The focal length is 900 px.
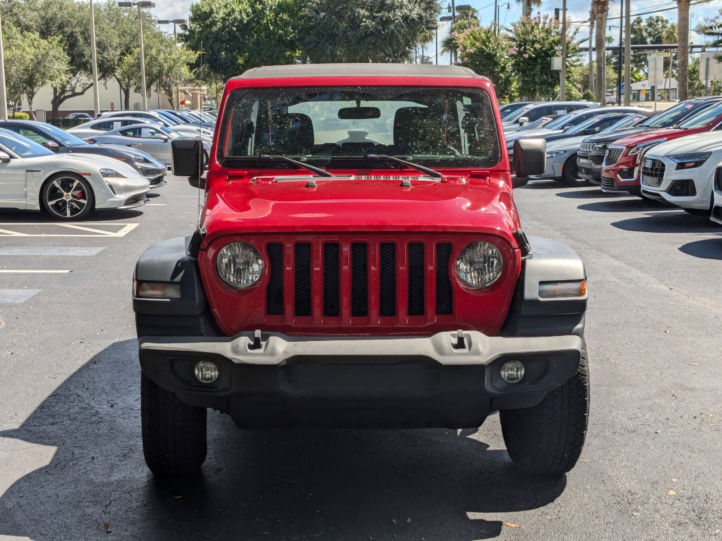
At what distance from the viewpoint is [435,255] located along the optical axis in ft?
12.2

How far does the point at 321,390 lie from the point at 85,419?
2148 mm

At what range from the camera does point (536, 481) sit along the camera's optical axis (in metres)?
4.19

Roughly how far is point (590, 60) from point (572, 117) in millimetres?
58688

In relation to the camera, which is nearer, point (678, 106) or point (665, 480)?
point (665, 480)

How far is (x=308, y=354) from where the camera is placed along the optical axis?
11.4 feet

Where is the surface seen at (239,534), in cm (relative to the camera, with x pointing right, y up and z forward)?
(-50, -108, 367)

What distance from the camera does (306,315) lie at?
3.77m

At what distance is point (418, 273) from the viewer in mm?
3756

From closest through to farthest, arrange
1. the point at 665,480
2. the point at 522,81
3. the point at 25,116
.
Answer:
1. the point at 665,480
2. the point at 522,81
3. the point at 25,116

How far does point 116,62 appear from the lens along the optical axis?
62.0 meters

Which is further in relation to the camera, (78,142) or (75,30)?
(75,30)

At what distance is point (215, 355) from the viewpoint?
3.52 meters

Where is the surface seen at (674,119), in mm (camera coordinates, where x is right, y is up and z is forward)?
(5985, 2879, 17125)

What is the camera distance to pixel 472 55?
47281 millimetres

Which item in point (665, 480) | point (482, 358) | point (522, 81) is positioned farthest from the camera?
point (522, 81)

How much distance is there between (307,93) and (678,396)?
2845 mm

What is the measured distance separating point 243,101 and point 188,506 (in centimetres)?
220

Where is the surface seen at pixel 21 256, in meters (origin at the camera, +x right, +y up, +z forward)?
(-4.01, 0.17, 10.62)

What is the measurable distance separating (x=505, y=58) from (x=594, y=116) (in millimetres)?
25606

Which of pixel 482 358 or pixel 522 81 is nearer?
pixel 482 358

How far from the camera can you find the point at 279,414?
3.69 m

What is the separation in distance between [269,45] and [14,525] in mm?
61384
